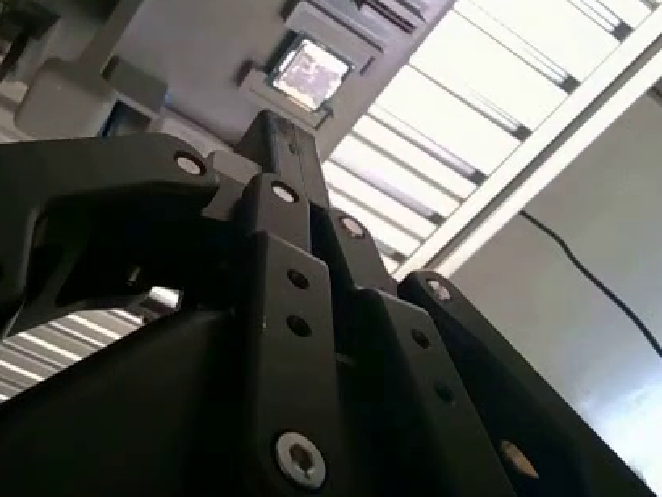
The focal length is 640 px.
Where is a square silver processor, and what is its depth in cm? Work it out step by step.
Position in the image: (310, 73)
Edge pixels: (284, 57), (334, 91)
Size in the image = sqrt((334 - 284)^2 + (91 - 57)^2) = 60 px
True size: about 3.4 cm
Distance = focal length * true size / size in the image = 640 * 3.4 / 60 = 36.3 cm
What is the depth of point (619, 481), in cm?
8.5
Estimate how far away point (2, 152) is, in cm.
9.0
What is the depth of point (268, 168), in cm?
13.5
